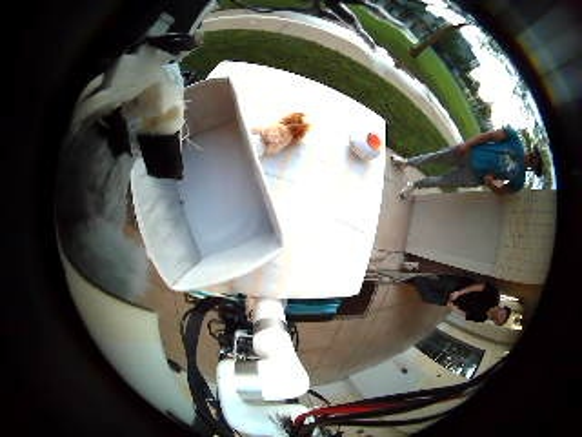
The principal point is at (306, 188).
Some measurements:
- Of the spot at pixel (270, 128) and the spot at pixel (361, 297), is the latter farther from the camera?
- yes
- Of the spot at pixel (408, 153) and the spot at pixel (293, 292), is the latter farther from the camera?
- no
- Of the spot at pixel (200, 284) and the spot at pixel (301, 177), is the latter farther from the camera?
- yes
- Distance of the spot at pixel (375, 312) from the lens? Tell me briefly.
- About 1.346 metres.
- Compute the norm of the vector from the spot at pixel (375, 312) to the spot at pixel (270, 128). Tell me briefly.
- About 2.197 metres apart.
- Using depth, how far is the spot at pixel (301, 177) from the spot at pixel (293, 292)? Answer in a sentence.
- That's roughly 0.333 metres.
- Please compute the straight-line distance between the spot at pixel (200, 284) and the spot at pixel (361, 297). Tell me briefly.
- About 0.955 metres apart.
